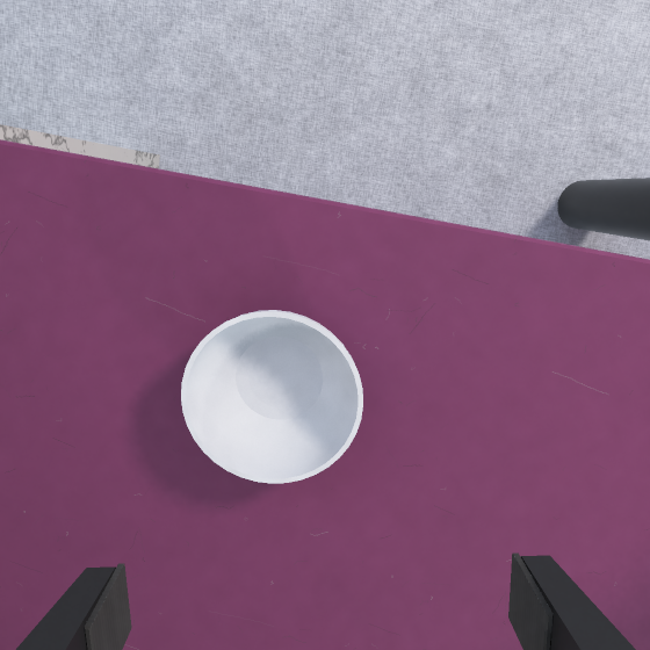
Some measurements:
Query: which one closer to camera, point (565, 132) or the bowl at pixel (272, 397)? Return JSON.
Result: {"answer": "bowl at pixel (272, 397)"}
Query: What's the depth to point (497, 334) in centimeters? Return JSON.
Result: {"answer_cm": 35.2}
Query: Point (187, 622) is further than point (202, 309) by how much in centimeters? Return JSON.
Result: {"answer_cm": 5.6}
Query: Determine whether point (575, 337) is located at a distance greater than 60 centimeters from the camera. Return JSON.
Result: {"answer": false}
